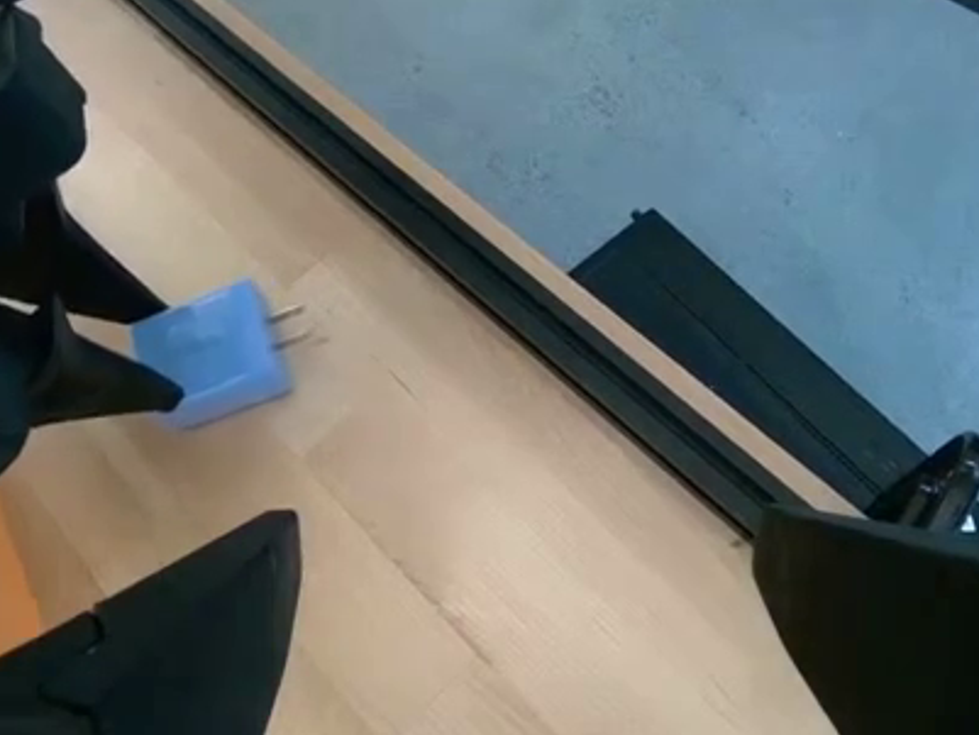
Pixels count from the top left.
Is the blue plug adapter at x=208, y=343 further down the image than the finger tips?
no
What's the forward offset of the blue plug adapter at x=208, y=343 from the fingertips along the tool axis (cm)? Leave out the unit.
21.9
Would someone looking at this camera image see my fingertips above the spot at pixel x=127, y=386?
no
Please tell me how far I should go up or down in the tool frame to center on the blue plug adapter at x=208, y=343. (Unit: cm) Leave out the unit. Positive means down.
3.3
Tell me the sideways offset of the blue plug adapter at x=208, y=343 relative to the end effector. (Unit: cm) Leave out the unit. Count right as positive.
-11.4
